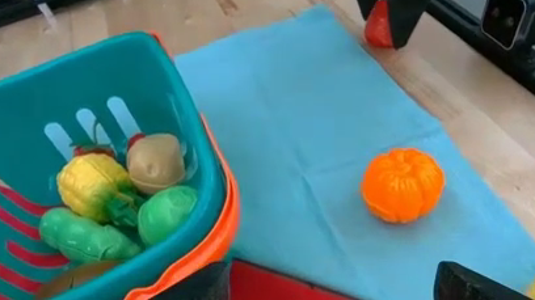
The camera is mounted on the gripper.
<question>The produce @ column 99, row 194 — left of the gripper or not?</question>
<answer>Yes</answer>
<question>Is the basket @ column 101, row 94 left or right of the robot hand?</question>
<answer>Left, judging by the image.</answer>
<question>Sideways adjustment for the orange ribbed toy fruit @ column 404, row 173, in cm?</question>
<answer>Roughly 6 centimetres right for the orange ribbed toy fruit @ column 404, row 173.</answer>
<question>How close are the fingertips to the blue cloth @ column 302, row 102, distance-wise, in cm?</question>
<answer>30 centimetres.</answer>
<question>Tell me the distance from the camera to the produce @ column 99, row 194. [cm]</question>
<answer>That's 30 centimetres.</answer>
<question>Vertically, in the tool's frame, how far is it from the tool tip's line to the basket @ column 101, row 94, in cm?</question>
<answer>Nudge it 3 centimetres up.</answer>
<question>Find the distance between the orange ribbed toy fruit @ column 404, row 173 and the camera. [cm]</question>
<answer>27 centimetres.</answer>
